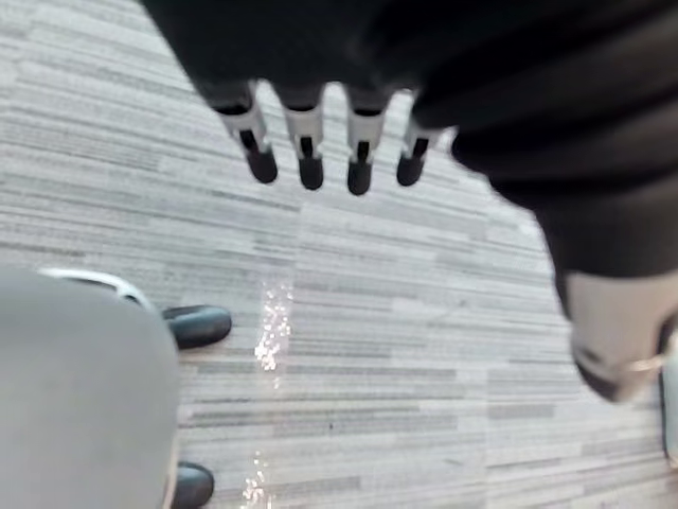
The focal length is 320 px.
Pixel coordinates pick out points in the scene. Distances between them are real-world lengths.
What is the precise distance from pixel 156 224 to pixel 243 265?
0.167 meters

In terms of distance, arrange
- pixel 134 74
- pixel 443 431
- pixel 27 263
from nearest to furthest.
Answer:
1. pixel 27 263
2. pixel 134 74
3. pixel 443 431

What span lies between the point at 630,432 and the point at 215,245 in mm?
1185

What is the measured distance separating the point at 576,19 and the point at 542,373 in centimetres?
92.4

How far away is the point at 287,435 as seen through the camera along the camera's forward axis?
60.9cm

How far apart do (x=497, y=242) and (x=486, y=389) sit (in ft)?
1.208

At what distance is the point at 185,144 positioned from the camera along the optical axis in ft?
2.044

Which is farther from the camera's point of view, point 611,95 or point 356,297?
point 356,297

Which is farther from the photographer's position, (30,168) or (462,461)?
(462,461)

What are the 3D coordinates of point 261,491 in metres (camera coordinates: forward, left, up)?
(0.574, 0.151, -0.400)

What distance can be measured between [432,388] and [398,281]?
0.829 feet

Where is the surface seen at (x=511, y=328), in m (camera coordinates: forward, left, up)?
(0.824, -0.419, -0.161)

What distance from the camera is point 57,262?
0.531 m

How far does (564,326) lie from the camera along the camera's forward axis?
0.877m

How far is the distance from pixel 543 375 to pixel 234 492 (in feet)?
2.485

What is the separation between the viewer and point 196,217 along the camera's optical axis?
2.008 feet

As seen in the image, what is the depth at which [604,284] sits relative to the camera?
163 mm

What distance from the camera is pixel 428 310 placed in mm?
756

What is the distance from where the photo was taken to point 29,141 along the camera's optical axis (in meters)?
0.545

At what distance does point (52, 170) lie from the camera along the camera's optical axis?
1.801ft

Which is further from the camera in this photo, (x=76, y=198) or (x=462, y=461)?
(x=462, y=461)

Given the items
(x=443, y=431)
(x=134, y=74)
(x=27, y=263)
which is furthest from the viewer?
(x=443, y=431)

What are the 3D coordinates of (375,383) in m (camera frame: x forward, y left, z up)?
(0.688, -0.061, -0.252)
